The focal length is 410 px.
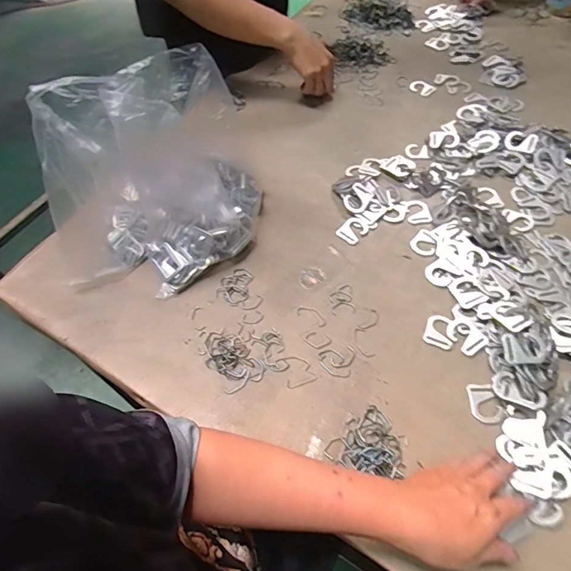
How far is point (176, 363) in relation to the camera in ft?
1.712

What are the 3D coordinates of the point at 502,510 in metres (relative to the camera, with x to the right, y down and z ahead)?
(0.188, 0.197, 0.374)

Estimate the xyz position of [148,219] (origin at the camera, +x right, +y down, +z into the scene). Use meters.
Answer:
(-0.203, -0.097, 0.599)

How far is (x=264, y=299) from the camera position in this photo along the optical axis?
570 millimetres

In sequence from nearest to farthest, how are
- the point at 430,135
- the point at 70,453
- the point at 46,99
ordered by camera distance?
the point at 70,453 → the point at 46,99 → the point at 430,135

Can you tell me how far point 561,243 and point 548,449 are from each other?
30.6 centimetres

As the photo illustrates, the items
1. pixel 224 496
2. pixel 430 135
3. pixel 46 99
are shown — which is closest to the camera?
pixel 224 496

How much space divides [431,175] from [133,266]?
49.3cm

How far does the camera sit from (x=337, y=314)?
1.818 ft

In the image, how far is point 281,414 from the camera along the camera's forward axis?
48.3 centimetres

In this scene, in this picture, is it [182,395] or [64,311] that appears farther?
[64,311]

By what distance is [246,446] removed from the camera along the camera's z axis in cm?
37.4

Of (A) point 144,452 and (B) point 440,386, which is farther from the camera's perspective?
(B) point 440,386

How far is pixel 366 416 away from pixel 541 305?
0.274 m

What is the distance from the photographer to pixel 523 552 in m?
0.411

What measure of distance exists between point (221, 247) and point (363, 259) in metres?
0.206

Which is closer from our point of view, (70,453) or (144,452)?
(70,453)

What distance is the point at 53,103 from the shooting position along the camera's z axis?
45.7 centimetres

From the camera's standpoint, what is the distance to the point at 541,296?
0.565 m

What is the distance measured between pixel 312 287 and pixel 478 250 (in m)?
0.236

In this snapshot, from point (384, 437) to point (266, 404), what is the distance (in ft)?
0.448

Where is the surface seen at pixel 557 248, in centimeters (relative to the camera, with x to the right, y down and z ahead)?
(38.2, -5.3, 60.9)

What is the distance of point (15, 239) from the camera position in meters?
1.293
